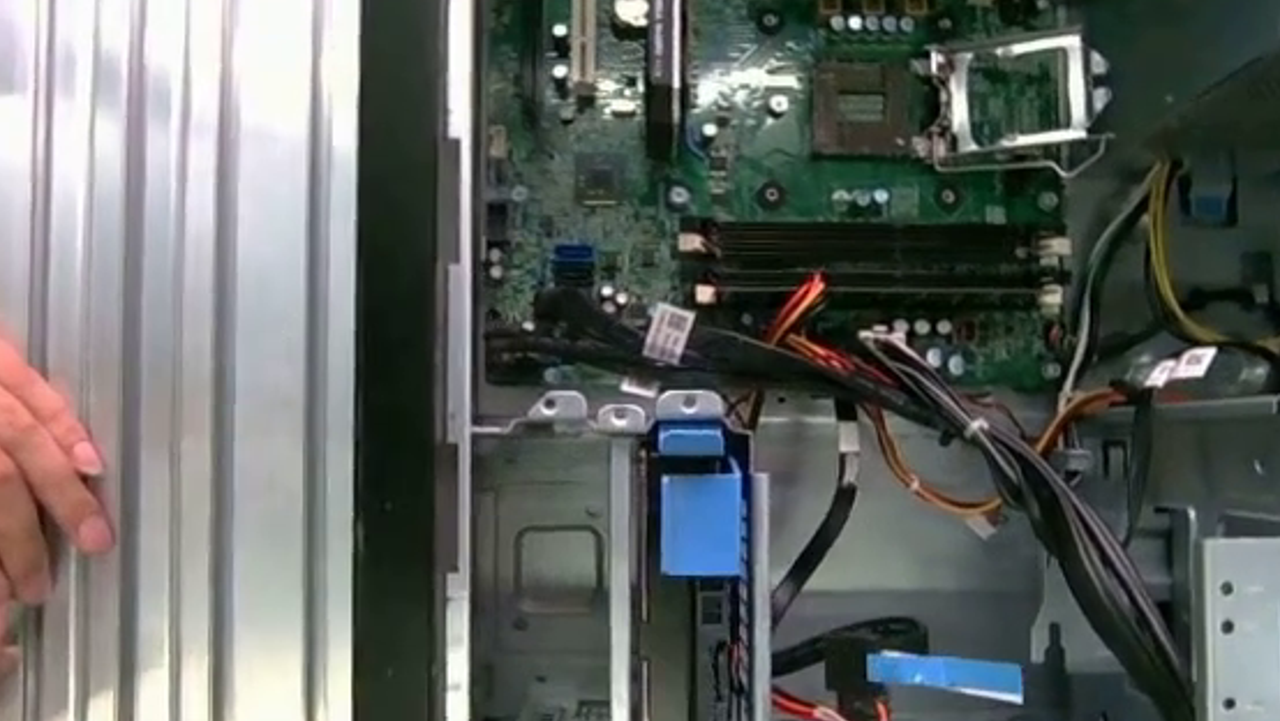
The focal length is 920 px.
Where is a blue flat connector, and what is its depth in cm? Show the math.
Pixel: (941, 671)
Edge pixels: (868, 670), (1022, 684)
Size in the image = sqrt((1022 - 868)^2 + (684 - 670)^2) = 155 px
Physical size ≈ 3.3 cm
Depth = focal length * physical size / size in the image = 920 * 3.3 / 155 = 19.6 cm
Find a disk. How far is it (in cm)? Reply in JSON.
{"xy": [701, 541], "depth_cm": 23.8}
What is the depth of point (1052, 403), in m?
0.390
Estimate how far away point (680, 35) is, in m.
0.314
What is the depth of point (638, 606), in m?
0.244
